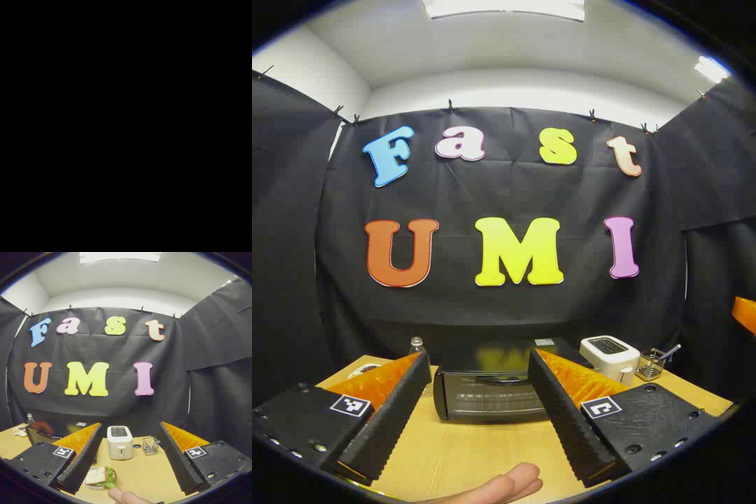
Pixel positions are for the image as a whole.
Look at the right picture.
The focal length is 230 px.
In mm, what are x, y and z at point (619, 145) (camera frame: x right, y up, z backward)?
(613, 623, -922)

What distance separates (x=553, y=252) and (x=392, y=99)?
139.4cm

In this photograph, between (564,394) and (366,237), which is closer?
(564,394)

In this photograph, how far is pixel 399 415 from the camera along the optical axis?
2.65 inches

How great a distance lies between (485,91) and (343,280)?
1345mm

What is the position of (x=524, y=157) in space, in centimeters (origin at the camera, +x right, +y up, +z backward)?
(10.0, 47.6, -91.8)

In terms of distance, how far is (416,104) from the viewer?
3.113 ft

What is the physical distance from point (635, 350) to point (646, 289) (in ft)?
1.477

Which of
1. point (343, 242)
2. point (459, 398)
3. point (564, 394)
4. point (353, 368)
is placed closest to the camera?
point (564, 394)

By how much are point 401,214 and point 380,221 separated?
0.093 metres

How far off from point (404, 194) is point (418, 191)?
61mm

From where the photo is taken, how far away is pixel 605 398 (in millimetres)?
65

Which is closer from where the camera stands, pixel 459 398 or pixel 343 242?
pixel 459 398

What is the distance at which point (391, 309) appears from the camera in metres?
0.735

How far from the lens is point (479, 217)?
2.819 ft

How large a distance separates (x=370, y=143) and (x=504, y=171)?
67.6 centimetres

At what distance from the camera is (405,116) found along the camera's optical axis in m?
0.879

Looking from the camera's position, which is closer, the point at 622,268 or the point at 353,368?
the point at 353,368

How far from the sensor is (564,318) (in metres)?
0.779

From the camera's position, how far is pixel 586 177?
0.891 metres

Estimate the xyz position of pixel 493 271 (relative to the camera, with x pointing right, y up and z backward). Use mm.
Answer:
(-36, -80, -811)

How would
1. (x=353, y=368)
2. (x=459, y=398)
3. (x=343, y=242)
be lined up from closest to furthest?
(x=459, y=398), (x=353, y=368), (x=343, y=242)

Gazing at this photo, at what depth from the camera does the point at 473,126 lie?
0.915 meters
